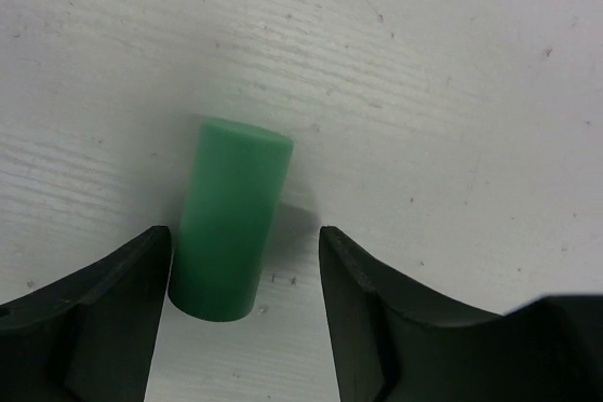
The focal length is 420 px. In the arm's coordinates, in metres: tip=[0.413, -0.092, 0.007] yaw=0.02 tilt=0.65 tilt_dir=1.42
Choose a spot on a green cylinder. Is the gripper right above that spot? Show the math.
Green cylinder: pixel (231, 222)
Spot straight below the gripper: (240, 255)
Gap right in the picture: about -0.004 m
Gap up in the picture: about 0.017 m
Picture right, in the arm's axes = (cos(yaw), sin(yaw)) = (cos(0.02), sin(0.02)) = (1.000, 0.020)
Picture up, in the arm's axes = (-sin(yaw), cos(yaw)) = (-0.020, 1.000)
Move = gap right * picture right + gap up * picture up = -0.004 * (1.000, 0.020) + 0.017 * (-0.020, 1.000) = (-0.004, 0.017) m
New position = tip + move = (0.413, -0.092) + (-0.004, 0.017) = (0.409, -0.075) m
Length of the move = sqrt((-0.004)^2 + 0.017^2) = 0.017 m
Lined up (within 0.02 m)? 0.017 < 0.02, so yes
